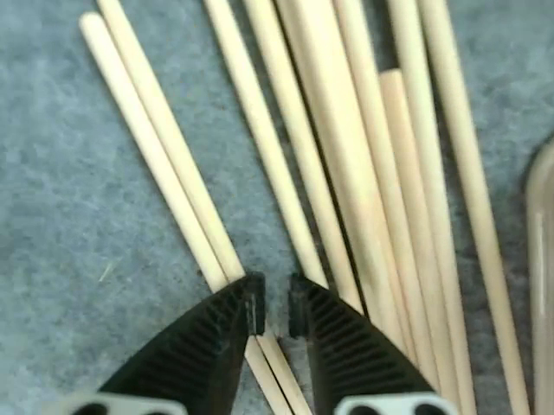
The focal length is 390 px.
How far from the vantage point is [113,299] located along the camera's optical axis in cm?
12.7

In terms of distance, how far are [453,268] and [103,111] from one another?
0.347 ft

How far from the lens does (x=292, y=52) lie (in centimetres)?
9.3

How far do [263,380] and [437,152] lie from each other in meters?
0.093

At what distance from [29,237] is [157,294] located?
42 millimetres

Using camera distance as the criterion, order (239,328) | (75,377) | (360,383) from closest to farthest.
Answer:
(360,383)
(239,328)
(75,377)

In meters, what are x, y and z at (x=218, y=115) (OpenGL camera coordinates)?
(-0.018, 0.024, -0.101)

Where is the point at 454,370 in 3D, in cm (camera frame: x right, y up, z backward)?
(5.5, -5.4, -13.0)

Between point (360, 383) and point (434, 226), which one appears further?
point (434, 226)

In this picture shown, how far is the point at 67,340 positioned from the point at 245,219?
7.9 cm

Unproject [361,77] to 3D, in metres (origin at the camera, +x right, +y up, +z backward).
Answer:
(0.017, 0.031, -0.092)

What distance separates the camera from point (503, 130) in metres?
0.100

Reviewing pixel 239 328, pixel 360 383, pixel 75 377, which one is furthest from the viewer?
pixel 75 377

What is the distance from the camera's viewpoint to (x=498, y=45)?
9.2cm

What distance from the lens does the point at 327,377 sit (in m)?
0.084

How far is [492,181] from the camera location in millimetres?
106

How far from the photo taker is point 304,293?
0.109 meters

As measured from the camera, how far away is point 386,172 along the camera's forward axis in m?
0.102

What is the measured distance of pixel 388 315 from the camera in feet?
0.380

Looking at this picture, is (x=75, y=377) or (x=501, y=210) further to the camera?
(x=75, y=377)

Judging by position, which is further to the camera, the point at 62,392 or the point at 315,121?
the point at 62,392

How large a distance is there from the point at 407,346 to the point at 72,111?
11.9 centimetres

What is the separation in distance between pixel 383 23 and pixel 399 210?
4.7 cm
